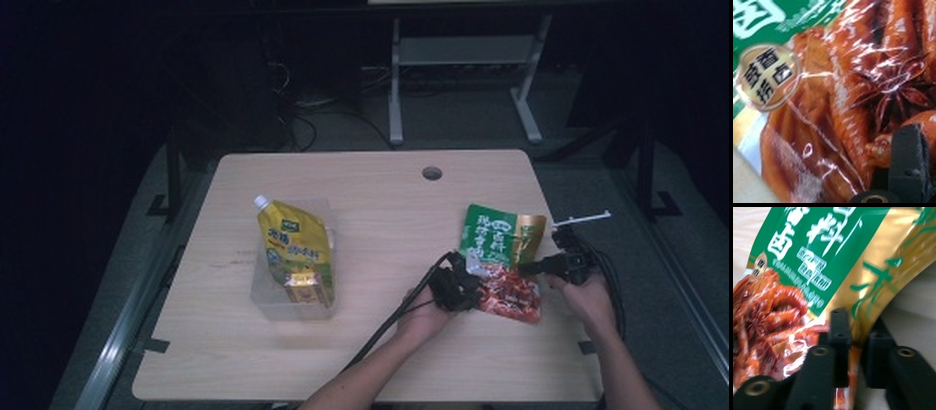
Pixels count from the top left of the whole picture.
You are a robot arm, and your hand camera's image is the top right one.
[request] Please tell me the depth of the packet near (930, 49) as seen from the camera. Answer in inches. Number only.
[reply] 4.6
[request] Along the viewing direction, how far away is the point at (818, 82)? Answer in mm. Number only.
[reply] 121
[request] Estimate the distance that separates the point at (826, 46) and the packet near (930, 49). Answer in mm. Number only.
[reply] 39
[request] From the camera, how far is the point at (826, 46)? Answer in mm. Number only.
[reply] 127
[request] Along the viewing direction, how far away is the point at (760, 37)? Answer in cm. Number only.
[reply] 13.5
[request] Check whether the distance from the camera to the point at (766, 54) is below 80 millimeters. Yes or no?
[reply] No.
